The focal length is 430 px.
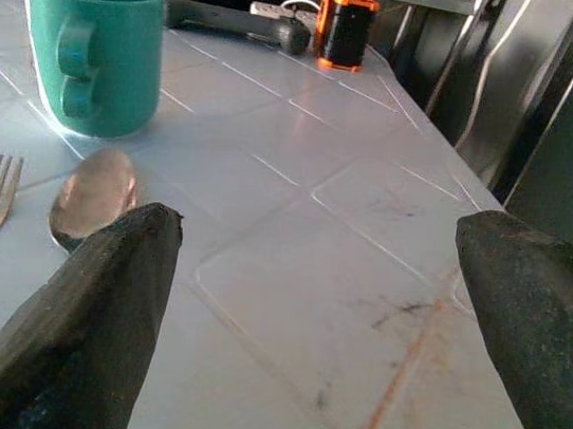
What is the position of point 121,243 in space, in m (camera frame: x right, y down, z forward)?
(-0.029, 0.005, 0.075)

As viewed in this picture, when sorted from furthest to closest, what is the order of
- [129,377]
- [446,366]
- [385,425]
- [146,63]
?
[146,63] → [446,366] → [385,425] → [129,377]

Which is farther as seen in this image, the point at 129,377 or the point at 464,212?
the point at 464,212

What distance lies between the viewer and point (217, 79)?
430mm

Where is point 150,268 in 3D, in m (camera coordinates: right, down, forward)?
(-0.026, 0.010, 0.082)

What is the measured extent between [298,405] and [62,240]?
0.132 meters

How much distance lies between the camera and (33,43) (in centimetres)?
25.1

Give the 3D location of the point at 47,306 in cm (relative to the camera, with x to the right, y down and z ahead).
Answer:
(-3.4, 1.3, 6.1)

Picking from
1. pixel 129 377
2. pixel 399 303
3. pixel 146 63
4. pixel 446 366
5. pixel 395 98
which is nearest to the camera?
pixel 129 377

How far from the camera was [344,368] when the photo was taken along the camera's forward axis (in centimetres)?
18.6

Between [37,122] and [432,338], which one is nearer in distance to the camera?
[432,338]

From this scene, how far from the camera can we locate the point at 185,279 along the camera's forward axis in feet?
0.680

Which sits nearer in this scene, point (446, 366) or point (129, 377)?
point (129, 377)

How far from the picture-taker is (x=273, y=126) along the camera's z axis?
1.206ft

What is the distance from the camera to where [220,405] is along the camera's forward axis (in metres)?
0.162

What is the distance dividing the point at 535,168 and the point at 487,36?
0.257 metres

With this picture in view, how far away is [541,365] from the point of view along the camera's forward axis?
71 mm

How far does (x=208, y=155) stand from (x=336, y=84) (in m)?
0.251

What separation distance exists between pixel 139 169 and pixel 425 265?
0.614ft

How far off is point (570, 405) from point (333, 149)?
0.303m

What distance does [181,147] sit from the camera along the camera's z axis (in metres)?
0.305

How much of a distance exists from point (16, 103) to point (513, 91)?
0.692m

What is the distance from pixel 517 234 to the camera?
0.266 feet
